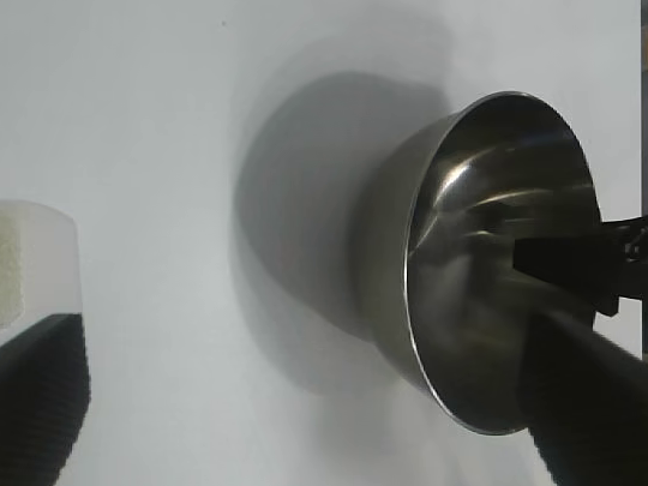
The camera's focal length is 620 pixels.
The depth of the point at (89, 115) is 33.1 centimeters.
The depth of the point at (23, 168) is 31.0 centimeters.
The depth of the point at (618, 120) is 74.0 centimeters.
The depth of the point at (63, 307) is 32.3 centimeters.
